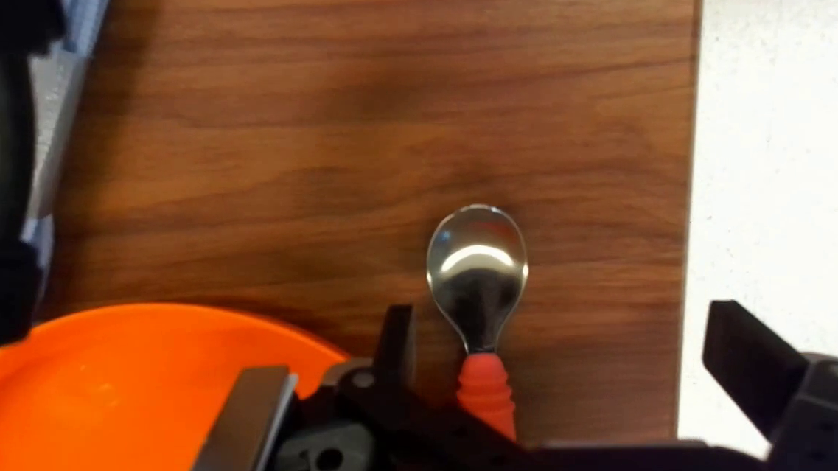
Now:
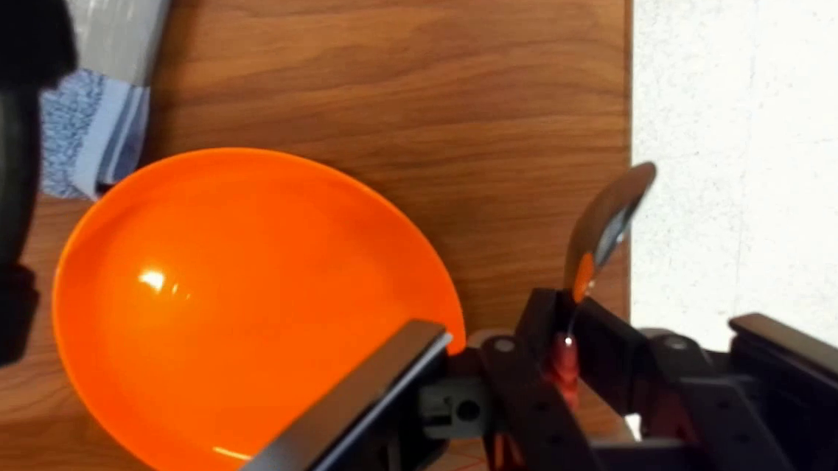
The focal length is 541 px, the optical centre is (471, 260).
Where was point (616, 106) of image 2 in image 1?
[671, 253]
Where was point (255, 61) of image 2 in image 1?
[194, 183]
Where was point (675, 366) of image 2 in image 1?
on the gripper
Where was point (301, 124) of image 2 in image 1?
[253, 263]
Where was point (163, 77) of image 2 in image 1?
[73, 200]
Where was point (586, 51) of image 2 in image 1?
[634, 184]
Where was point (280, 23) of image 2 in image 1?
[228, 137]
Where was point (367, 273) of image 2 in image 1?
hidden
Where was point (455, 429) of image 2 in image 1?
on the gripper
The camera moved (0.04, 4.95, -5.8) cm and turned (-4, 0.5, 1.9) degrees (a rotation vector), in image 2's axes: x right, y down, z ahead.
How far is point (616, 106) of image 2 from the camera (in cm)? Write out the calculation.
Match in image 1: (671, 253)
Lens distortion: small
Corrected for the turn = (671, 253) rotated by (4, -0.5, -1.9) degrees = (665, 209)
Disparity in y = 209 - 106 = 103 px
Pixels from centre = 209 - 260 = -51 px
Depth = (focal length · move down - pixels from centre · move ahead) / disparity = (541 · 4.95 - (-51) · (-5.8)) / 103 = (2677.95 - 295.8) / 103 = 2382.15 / 103 = 23.1 cm
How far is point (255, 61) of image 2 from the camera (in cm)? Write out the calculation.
Match in image 1: (194, 183)
Lens distortion: small
Corrected for the turn = (194, 183) rotated by (4, -0.5, -1.9) degrees = (182, 153)
Disparity in y = 153 - 61 = 92 px
Pixels from centre = 153 - 260 = -107 px
Depth = (focal length · move down - pixels from centre · move ahead) / disparity = (541 · 4.95 - (-107) · (-5.8)) / 92 = (2677.95 - 620.6) / 92 = 2057.35 / 92 = 22.4 cm
